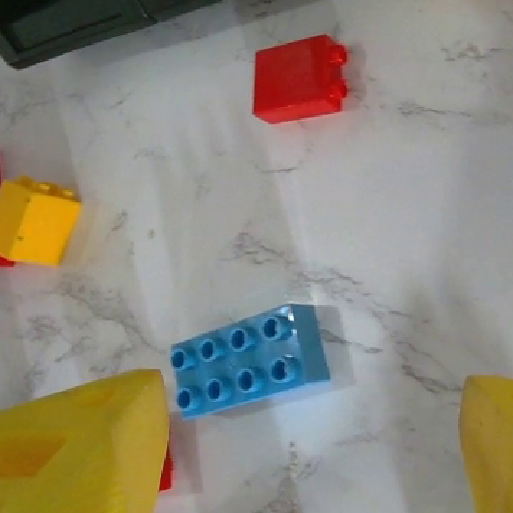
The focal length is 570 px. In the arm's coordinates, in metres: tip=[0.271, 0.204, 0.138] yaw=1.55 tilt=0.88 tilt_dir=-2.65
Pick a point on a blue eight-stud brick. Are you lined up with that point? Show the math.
Blue eight-stud brick: pixel (250, 359)
Going straight down, the gripper lands at: (498, 381)
Error right in the picture ≈ -0.091 m
Error up in the picture ≈ 0.006 m
Picture right, in the arm's axes = (cos(yaw), sin(yaw)) = (cos(1.55), sin(1.55)) = (0.021, 1.000)
Picture up, in the arm's axes = (-sin(yaw), cos(yaw)) = (-1.000, 0.021)
Move = error right × picture right + error up × picture up = -0.091 × (0.021, 1.000) + 0.006 × (-1.000, 0.021) = (-0.008, -0.091) m
New position = tip + move = (0.271, 0.204) + (-0.008, -0.091) = (0.263, 0.113) m
Distance to move = √((-0.008)² + (-0.091)²) = 0.091 m
Lined up (within 0.02 m)? 0.091 ≥ 0.02, so no
